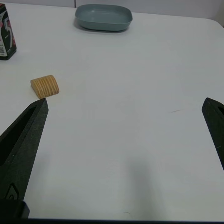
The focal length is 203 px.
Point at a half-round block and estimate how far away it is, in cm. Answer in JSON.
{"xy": [44, 86], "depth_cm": 27.8}
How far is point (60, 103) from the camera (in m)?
0.275
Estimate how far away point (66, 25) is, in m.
0.473
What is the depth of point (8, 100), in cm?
27.2
